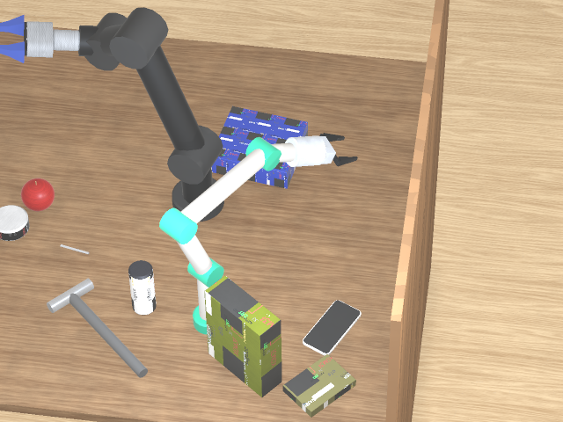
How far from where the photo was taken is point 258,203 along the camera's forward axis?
4.679 meters

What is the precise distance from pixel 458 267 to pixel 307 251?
3.580 feet

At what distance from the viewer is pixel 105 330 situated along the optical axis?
4410 millimetres

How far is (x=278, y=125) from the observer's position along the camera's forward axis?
476.4 centimetres

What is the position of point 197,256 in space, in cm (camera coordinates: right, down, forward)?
(-17.5, 9.4, 421.2)

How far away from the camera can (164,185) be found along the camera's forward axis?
4718 millimetres

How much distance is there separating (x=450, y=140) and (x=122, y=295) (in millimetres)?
1679

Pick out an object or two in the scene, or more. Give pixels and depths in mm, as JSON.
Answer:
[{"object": "hammer", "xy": [96, 323], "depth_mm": 4423}, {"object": "phone", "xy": [332, 327], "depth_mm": 4429}]

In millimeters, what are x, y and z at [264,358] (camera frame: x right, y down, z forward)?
(-36, 308, 4222)

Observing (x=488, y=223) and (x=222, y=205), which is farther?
(x=488, y=223)

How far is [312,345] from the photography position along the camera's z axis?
439.8 centimetres

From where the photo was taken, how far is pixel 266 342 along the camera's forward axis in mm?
4191

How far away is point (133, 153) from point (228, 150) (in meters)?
0.239

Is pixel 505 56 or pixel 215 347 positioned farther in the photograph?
pixel 505 56

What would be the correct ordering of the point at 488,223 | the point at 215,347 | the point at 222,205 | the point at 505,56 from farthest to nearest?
1. the point at 505,56
2. the point at 488,223
3. the point at 222,205
4. the point at 215,347

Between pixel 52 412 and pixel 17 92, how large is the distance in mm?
955

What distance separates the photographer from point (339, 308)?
4464 mm

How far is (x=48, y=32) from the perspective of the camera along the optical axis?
457.5 cm
